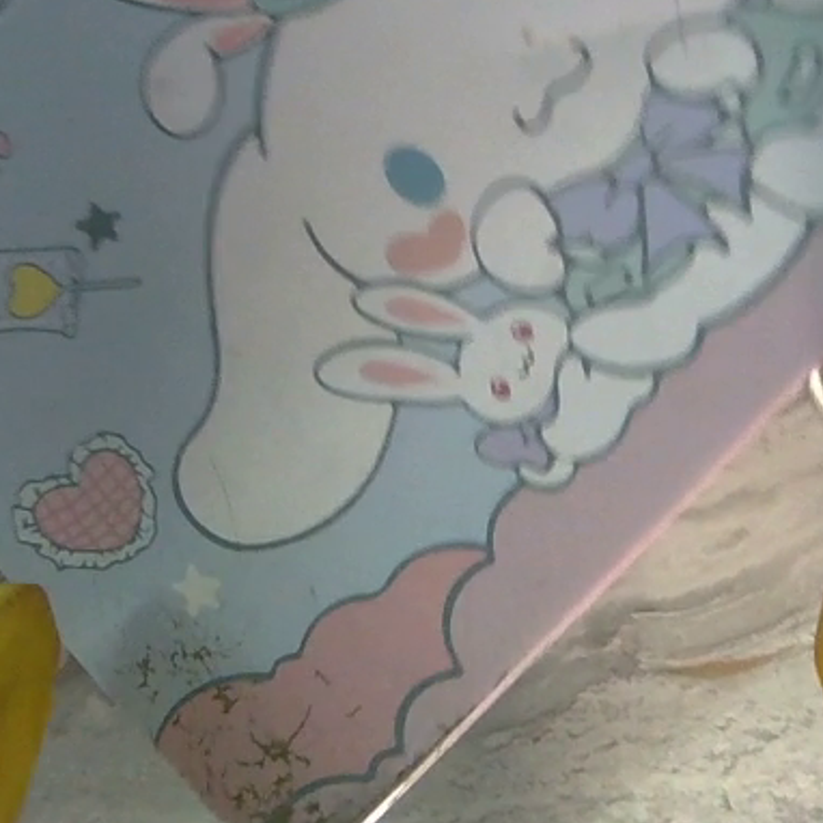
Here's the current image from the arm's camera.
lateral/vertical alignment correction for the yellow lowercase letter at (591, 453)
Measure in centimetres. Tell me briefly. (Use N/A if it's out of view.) N/A
Find a pale blue cartoon-printed tin. Give the pixel, then the depth in centimetres. (Use N/A if it's out of view.) (367, 222), 9.9 cm
